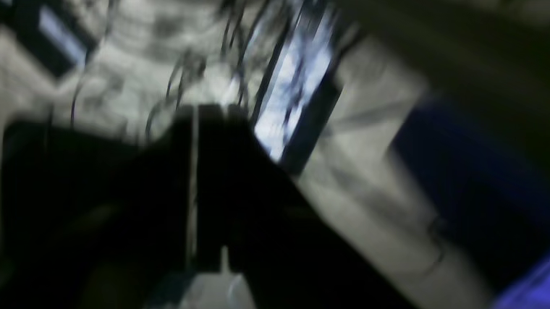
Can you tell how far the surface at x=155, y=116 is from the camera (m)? 0.675
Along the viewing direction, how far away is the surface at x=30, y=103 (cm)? 63.4
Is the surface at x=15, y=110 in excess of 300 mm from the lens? Yes
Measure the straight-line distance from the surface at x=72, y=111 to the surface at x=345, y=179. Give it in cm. 51.6
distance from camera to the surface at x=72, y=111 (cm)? 65.1
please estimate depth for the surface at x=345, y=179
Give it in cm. 77.1
